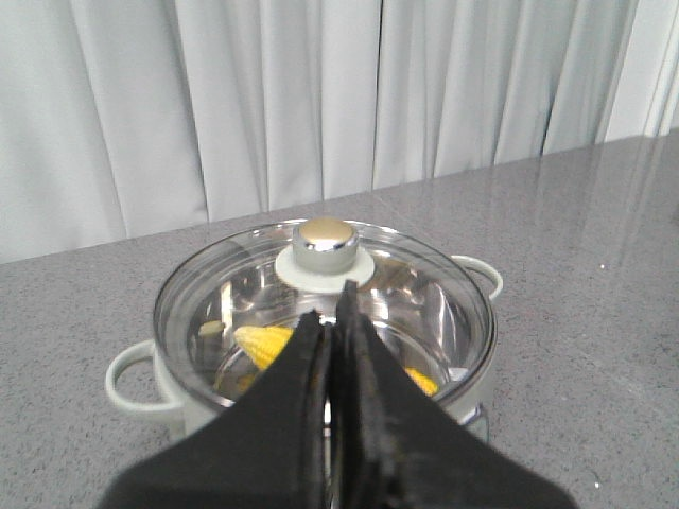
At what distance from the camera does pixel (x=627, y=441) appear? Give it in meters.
Approximately 0.436 meters
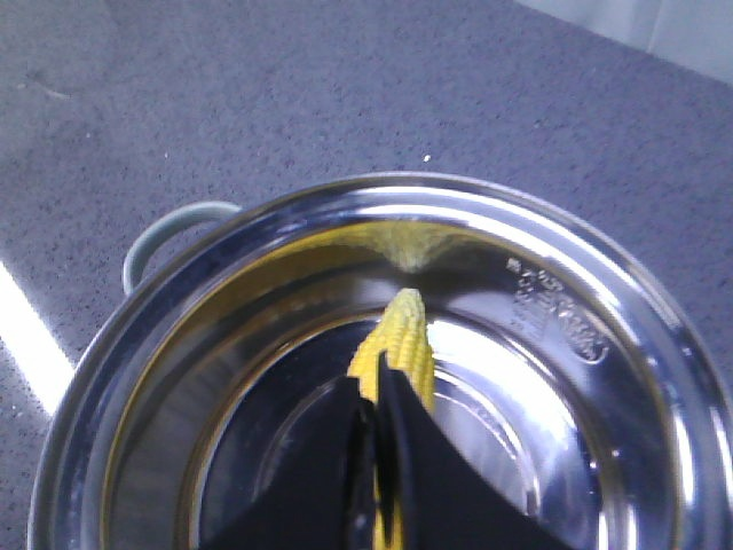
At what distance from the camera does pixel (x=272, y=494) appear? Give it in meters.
Approximately 0.074 meters
